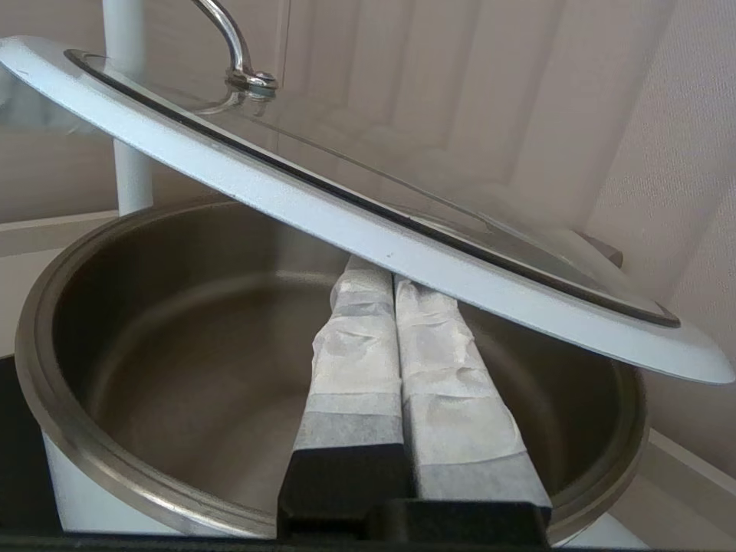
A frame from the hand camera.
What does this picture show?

Two gripper fingers wrapped in whitish tape reach over a pot with a dark metallic interior, beneath a tilted glass lid with a pale rim and a shiny metal handle.

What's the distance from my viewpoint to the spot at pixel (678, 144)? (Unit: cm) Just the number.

35.4

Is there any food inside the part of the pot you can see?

No, the visible part of the pot's inside looks empty.

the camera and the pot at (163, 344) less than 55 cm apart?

Yes.

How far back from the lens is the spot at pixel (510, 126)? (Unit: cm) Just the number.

44.3

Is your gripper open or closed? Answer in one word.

Closed

